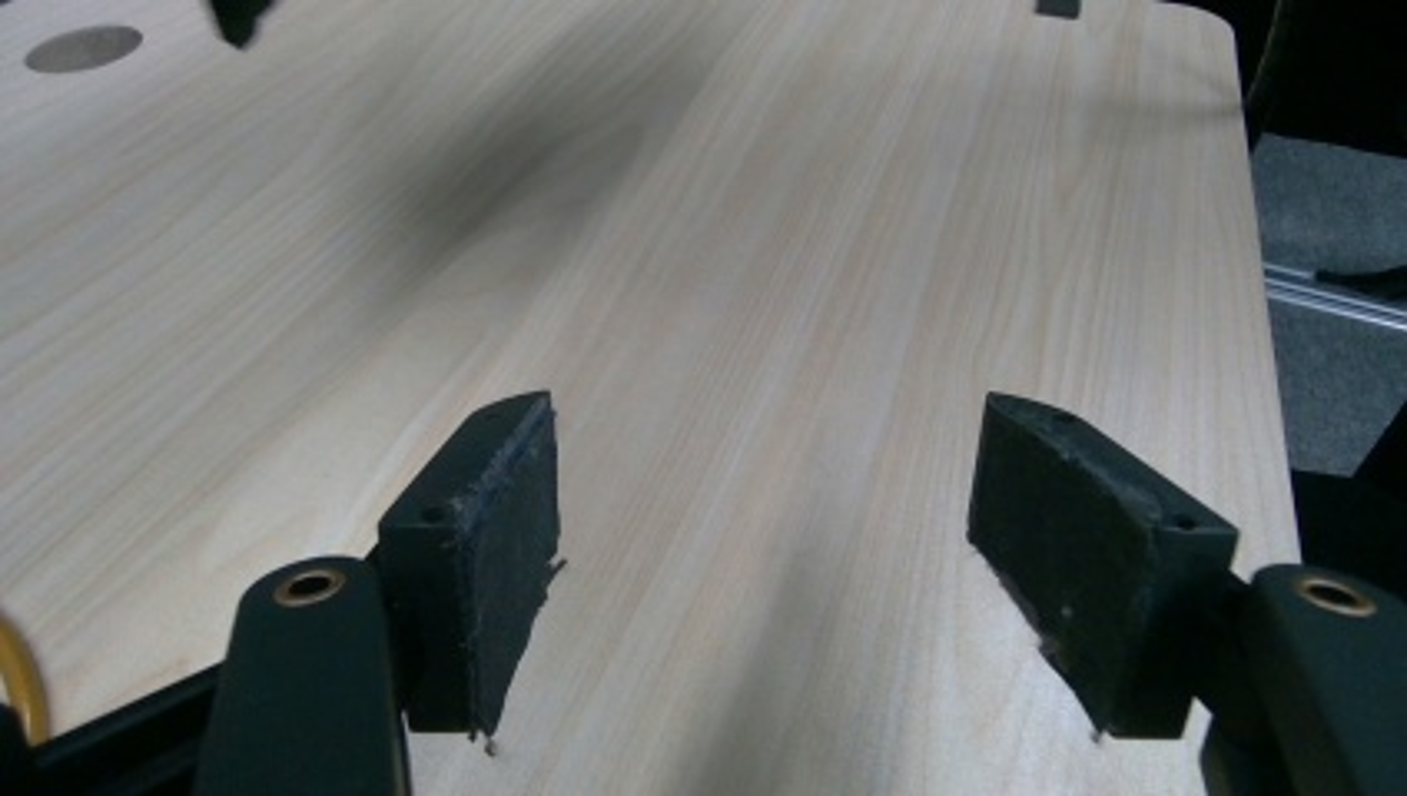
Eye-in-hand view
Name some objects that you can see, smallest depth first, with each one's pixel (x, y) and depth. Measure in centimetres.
black plastic part: [306, 694]; 6.8 cm
black plastic part: [1325, 651]; 7.1 cm
black plastic part: [150, 744]; 7.7 cm
black plastic part: [466, 555]; 8.7 cm
black plastic part: [1113, 565]; 9.1 cm

